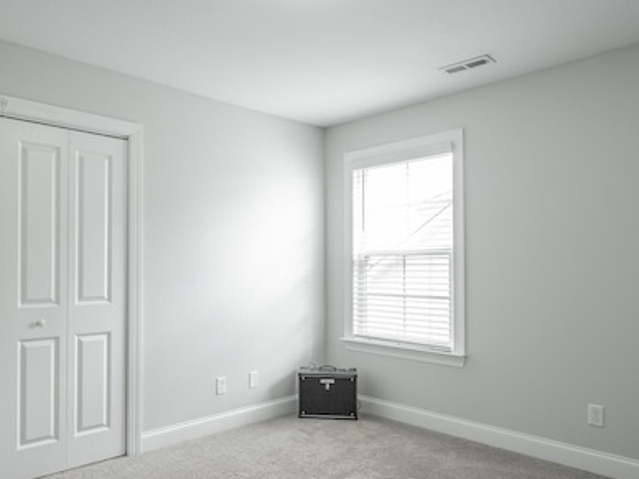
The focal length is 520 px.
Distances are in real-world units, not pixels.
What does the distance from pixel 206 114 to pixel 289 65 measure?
0.87 meters

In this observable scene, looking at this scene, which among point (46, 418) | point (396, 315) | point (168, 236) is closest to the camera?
point (46, 418)

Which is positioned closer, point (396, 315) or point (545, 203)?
point (545, 203)

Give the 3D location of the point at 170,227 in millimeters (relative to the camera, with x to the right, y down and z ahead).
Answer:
(-1076, -78, 3672)

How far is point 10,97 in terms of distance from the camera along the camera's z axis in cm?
291

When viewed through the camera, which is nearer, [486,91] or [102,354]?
[102,354]

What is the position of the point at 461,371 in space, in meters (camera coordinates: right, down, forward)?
(1.05, 1.00, 3.95)

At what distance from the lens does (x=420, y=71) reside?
366 centimetres

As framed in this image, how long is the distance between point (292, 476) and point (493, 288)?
1.94m

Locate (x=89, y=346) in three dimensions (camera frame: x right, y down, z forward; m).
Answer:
(-1.48, 0.69, 3.18)

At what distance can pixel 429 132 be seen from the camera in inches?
168

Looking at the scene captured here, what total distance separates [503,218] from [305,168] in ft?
5.86

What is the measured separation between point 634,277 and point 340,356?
2398 mm

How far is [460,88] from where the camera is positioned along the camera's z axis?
13.2 feet

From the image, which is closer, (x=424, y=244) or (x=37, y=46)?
(x=37, y=46)

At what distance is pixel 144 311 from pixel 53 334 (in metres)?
0.62

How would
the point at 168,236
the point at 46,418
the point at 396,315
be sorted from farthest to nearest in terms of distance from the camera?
the point at 396,315 > the point at 168,236 > the point at 46,418

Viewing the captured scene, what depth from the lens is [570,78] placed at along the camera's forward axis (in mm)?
3590

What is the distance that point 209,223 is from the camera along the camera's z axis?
395cm

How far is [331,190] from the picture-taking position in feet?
16.2

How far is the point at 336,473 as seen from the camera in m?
3.13

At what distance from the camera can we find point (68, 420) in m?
3.04

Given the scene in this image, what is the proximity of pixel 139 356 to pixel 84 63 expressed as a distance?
193cm
